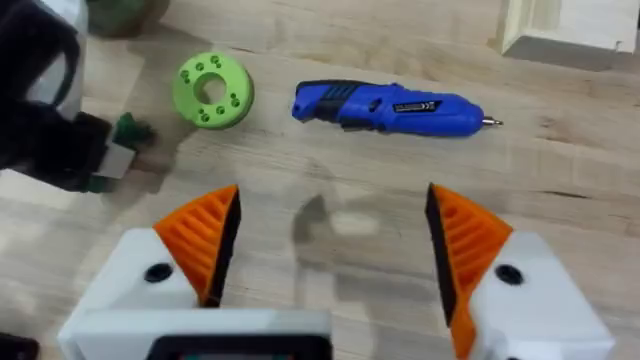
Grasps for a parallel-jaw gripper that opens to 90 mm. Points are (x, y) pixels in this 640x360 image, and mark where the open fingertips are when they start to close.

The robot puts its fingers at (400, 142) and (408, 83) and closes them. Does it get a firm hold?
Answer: Yes

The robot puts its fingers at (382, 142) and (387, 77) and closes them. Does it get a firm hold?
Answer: Yes

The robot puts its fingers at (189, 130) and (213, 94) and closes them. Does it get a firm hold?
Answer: Yes

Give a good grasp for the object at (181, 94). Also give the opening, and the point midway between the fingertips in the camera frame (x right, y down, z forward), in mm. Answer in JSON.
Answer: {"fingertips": [[184, 128], [213, 96]], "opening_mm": 51, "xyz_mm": [-148, -73, 430]}

